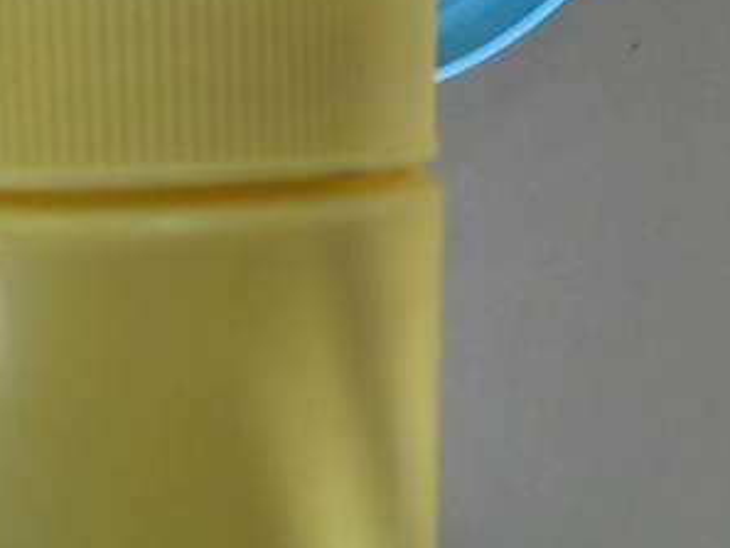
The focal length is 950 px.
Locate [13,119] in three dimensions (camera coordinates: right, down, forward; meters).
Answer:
(-0.026, -0.011, 0.067)

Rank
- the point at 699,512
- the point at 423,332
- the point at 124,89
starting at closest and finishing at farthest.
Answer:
the point at 124,89, the point at 423,332, the point at 699,512

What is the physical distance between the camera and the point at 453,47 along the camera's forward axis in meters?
0.23

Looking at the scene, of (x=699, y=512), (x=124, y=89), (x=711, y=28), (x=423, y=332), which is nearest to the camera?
(x=124, y=89)

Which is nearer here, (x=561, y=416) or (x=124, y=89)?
(x=124, y=89)

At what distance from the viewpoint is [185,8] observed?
0.07 meters

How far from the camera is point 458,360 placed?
274mm

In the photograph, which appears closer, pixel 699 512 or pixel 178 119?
pixel 178 119

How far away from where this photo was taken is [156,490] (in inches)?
2.86

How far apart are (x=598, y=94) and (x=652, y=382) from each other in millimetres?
85

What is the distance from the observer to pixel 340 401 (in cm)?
8.0

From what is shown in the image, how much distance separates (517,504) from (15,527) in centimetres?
23.0

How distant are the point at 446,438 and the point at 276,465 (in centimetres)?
20.5

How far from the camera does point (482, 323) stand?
10.75 inches

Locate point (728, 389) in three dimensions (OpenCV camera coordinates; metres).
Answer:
(0.106, 0.034, 0.295)

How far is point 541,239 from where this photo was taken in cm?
27.2

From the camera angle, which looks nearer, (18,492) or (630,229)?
(18,492)

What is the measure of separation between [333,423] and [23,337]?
26 mm

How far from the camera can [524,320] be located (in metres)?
0.28

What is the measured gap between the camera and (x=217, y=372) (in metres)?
0.07

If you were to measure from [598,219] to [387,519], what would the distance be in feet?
0.65

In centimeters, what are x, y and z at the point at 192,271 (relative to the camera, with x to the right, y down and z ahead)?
(-1.3, 0.0, 7.1)
